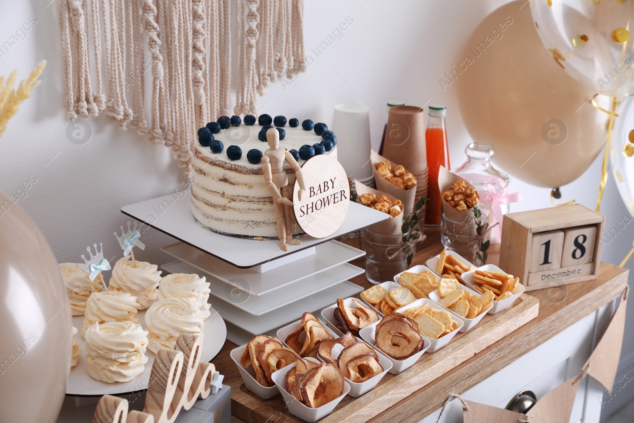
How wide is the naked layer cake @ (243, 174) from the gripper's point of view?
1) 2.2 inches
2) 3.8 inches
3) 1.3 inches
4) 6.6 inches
4)
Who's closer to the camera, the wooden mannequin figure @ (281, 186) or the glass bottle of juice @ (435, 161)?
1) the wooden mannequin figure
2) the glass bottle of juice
1)
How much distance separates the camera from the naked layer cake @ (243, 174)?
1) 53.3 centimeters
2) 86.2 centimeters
2)
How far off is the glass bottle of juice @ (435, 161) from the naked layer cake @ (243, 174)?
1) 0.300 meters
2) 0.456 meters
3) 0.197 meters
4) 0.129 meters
2)
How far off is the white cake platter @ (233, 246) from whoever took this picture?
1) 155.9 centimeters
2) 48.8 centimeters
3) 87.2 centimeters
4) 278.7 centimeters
3)
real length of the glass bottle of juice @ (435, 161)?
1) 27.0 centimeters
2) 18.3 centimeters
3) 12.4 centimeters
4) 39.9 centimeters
2)
